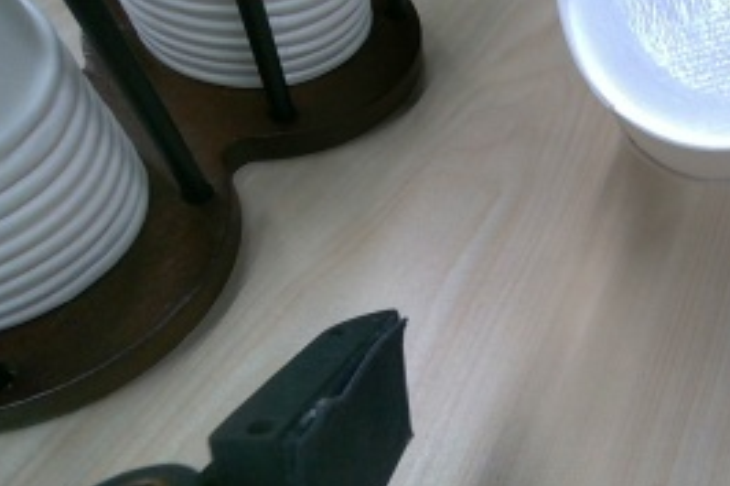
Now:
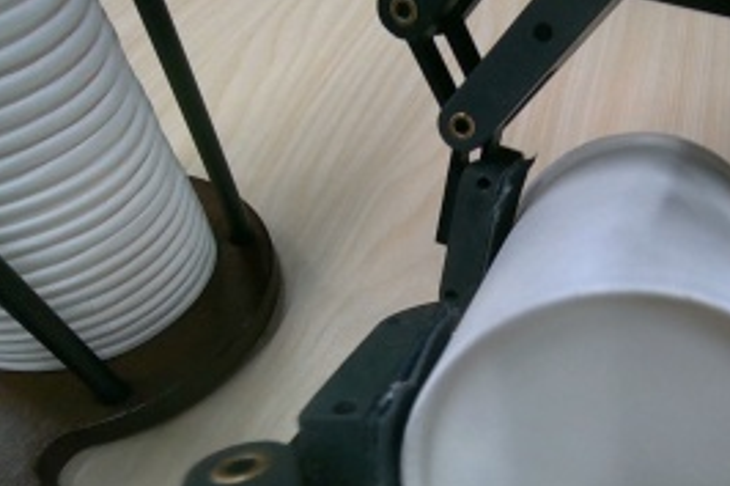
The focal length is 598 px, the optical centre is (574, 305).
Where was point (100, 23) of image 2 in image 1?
out of view
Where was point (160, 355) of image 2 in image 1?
[322, 93]
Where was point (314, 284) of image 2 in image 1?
[451, 70]
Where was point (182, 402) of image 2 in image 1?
[336, 138]
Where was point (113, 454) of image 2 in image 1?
[276, 170]
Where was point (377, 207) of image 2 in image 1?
[512, 17]
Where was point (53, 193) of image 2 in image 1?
out of view
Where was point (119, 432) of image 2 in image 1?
[282, 151]
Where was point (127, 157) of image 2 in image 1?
out of view
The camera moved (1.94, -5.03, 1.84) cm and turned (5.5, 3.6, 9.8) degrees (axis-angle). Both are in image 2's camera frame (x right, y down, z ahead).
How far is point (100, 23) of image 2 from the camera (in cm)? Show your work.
Same point in image 1: out of view, so can't triangulate
Depth by eye: about 13.8 cm
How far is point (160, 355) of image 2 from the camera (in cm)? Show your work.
Same point in image 1: (322, 93)
Lens distortion: small
Corrected for the turn = (322, 93) rotated by (-5.5, -3.6, -9.8) degrees = (256, 199)
Shift in y = 199 - 355 = -156 px
Pixels from centre = 199 - 305 = -106 px
Depth = (focal length * move down - pixels from centre * move ahead) / shift = (598 * (-5.03) - (-106) * 1.84) / (-156) = (-3007.94 - (-195.04)) / (-156) = -2812.9 / (-156) = 18.0 cm
